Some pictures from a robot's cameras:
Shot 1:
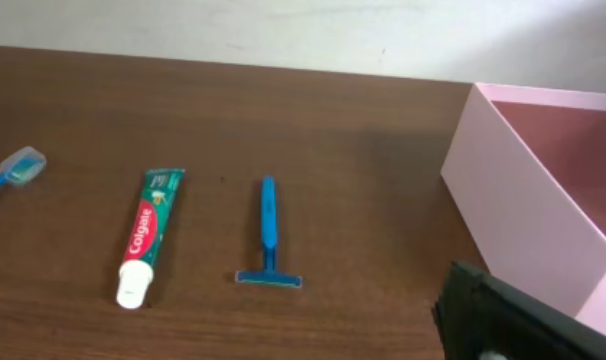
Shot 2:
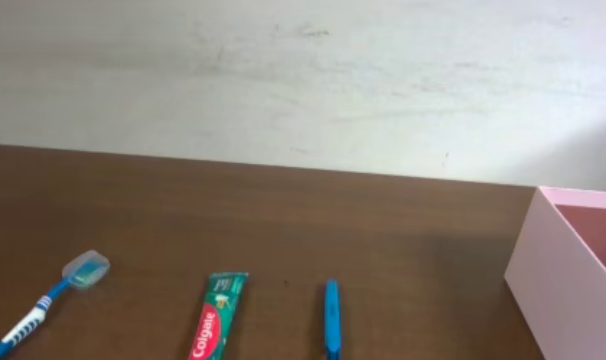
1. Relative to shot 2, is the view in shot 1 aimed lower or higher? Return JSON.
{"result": "lower"}
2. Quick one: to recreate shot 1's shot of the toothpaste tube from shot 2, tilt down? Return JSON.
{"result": "yes"}
